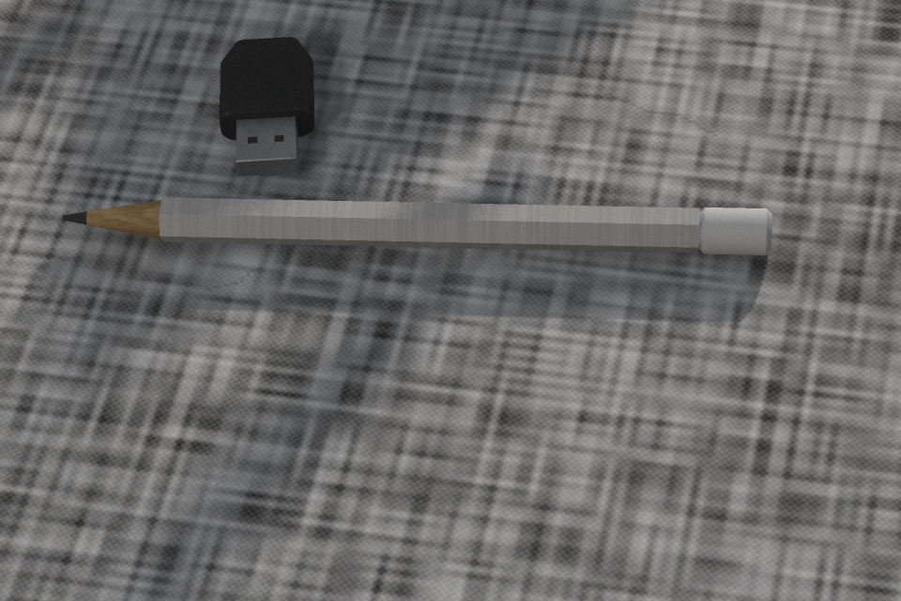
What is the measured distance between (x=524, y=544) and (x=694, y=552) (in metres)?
0.030

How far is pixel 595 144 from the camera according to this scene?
626 mm

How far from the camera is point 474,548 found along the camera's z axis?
558mm

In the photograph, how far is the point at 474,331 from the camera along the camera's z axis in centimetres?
59.4

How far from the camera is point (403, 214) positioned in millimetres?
604

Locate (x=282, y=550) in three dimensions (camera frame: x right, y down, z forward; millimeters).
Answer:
(-30, 45, 560)

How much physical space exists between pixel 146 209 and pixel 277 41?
2.09 inches

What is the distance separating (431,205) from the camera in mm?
605

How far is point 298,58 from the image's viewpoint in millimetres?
635

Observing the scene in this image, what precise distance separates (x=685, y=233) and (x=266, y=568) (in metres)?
0.107

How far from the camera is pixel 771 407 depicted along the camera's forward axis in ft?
1.895

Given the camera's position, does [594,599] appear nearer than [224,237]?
Yes

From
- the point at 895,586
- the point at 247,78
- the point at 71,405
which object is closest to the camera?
the point at 895,586

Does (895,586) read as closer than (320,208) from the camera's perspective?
Yes

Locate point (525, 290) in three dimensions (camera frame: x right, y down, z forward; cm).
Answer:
(1.4, -0.2, 60.0)

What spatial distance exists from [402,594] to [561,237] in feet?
0.282

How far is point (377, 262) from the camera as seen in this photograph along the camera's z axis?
607 millimetres
